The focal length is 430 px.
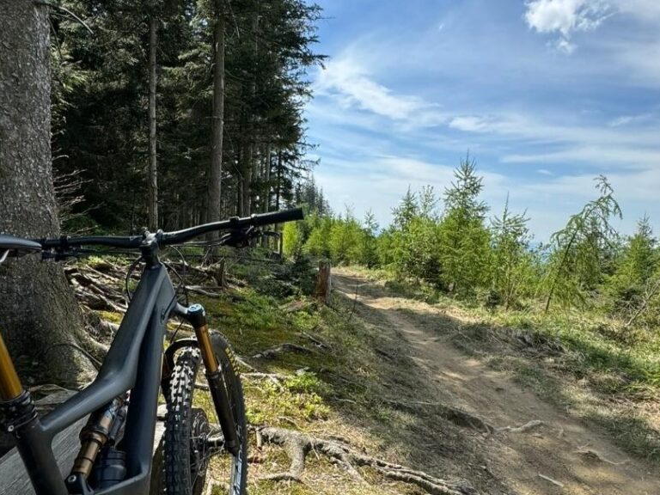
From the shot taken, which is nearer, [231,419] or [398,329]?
[231,419]

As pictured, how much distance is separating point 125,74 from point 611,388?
798 inches

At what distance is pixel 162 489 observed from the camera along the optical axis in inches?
79.0

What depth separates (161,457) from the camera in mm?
2135

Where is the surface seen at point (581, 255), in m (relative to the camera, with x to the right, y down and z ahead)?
(7.73, 0.25, 13.97)

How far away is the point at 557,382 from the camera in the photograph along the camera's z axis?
900 centimetres

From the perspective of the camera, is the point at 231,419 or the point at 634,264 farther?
the point at 634,264

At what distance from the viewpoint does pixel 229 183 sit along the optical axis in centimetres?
2278

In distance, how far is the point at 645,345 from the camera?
12.7 meters

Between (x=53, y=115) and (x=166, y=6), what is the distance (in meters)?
5.67

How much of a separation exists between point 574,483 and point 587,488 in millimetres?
134

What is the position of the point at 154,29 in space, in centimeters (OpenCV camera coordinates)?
(-613, -756, 1466)

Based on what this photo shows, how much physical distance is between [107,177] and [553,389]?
1970 cm

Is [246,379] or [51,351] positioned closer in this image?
[51,351]

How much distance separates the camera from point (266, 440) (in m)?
3.84

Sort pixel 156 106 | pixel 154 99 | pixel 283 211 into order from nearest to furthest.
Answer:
pixel 283 211, pixel 154 99, pixel 156 106

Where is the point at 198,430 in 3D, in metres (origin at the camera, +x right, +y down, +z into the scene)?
(-0.69, 0.96, 2.24)

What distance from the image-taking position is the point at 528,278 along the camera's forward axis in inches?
660

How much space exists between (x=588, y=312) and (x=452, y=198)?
6.84 m

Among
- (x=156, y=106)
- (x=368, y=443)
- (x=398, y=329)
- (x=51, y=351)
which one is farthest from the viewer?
(x=156, y=106)

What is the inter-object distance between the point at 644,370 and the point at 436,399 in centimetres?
568

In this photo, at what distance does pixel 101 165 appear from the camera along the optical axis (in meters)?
19.4

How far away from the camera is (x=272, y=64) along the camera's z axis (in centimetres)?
1803
